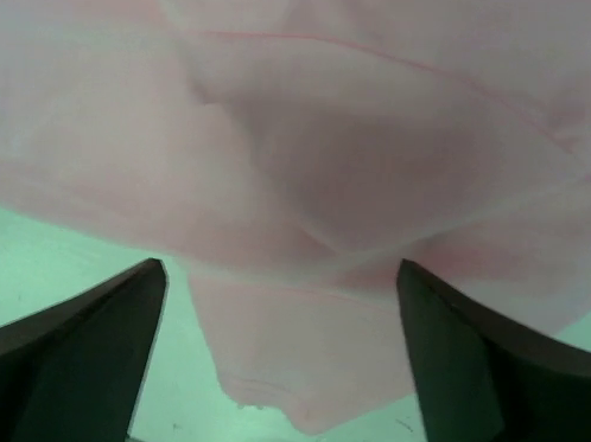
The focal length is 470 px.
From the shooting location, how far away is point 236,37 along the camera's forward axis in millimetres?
195

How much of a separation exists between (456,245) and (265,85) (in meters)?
0.12

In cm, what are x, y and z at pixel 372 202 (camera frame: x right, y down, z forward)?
(3.7, -0.9, 22.3)

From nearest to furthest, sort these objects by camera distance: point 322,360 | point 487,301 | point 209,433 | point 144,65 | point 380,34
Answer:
point 380,34 < point 144,65 < point 487,301 < point 322,360 < point 209,433

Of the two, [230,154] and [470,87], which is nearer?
[470,87]

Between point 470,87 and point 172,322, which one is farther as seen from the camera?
point 172,322

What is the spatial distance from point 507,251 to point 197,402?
254 millimetres

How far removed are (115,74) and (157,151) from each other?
4.1 centimetres

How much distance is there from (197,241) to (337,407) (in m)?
0.15

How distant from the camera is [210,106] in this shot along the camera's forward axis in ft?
0.71

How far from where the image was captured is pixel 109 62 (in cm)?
21.5

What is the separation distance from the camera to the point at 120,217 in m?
0.27

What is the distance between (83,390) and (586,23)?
0.19 m

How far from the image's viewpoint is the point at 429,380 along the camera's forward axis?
0.376ft

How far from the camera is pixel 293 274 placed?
260mm

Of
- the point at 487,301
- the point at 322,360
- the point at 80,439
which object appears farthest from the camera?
the point at 322,360

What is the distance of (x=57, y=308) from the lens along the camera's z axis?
0.10 meters

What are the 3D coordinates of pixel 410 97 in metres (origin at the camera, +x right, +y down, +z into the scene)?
(0.048, -0.051, 0.192)

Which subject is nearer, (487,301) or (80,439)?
(80,439)

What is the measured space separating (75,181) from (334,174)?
14.8 centimetres

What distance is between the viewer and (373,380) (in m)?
0.29

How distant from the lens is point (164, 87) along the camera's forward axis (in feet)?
0.71

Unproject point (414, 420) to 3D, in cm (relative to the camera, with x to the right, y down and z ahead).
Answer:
(7.9, 13.3, 30.7)
